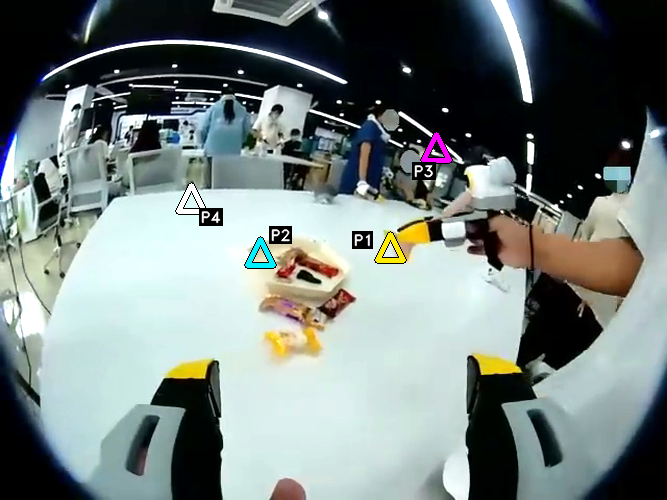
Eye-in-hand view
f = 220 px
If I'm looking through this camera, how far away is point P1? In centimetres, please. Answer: 73.9 cm
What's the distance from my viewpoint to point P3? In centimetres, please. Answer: 523.2 cm
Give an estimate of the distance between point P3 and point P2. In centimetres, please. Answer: 638.0 cm
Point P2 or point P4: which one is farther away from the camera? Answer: Point P4
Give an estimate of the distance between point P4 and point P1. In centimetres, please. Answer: 77.9 cm
